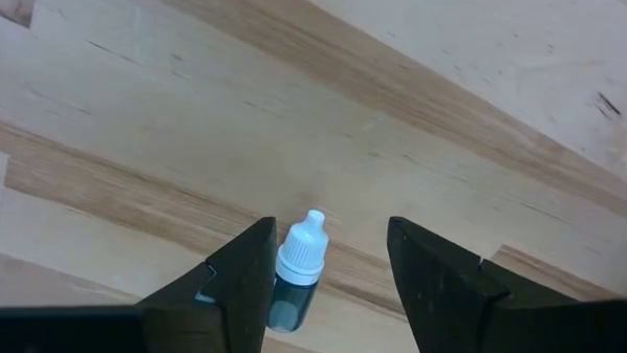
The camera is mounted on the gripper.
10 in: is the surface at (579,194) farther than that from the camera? nope
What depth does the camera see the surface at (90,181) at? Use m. around 0.120 m
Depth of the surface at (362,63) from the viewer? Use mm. around 111 mm
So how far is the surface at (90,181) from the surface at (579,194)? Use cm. around 18.6 cm
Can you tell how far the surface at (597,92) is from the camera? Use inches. around 4.7 in
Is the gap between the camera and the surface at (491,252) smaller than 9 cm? nope
